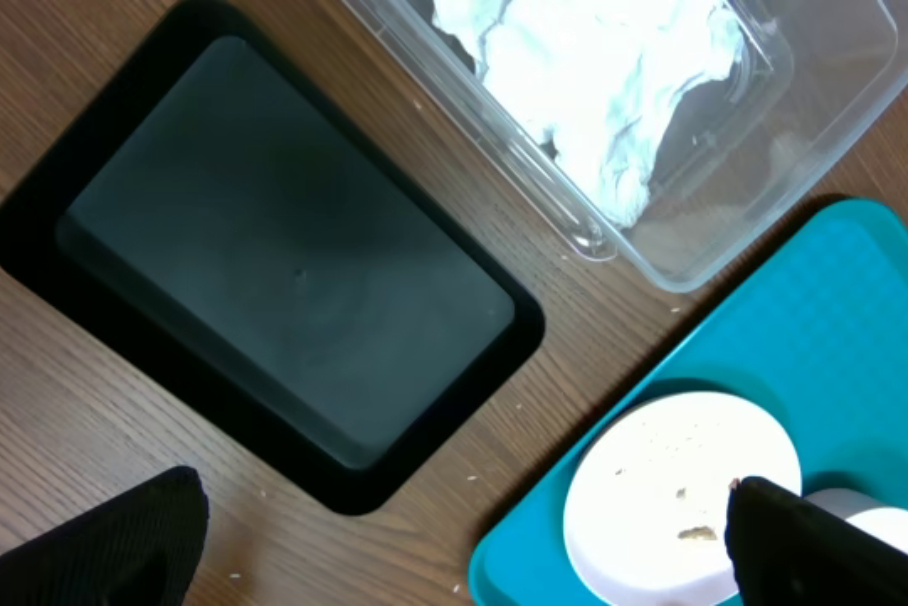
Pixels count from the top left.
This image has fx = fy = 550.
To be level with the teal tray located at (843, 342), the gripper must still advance 0.290 metres.
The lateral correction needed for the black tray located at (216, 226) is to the left.
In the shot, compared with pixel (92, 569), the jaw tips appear higher.
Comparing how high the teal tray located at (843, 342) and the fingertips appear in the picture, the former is higher.
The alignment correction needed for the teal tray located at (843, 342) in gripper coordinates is 0.285 metres to the right and 0.136 metres down.
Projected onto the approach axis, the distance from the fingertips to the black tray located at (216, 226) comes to 0.249 metres.
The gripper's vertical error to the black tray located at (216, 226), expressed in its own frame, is 0.031 metres down.
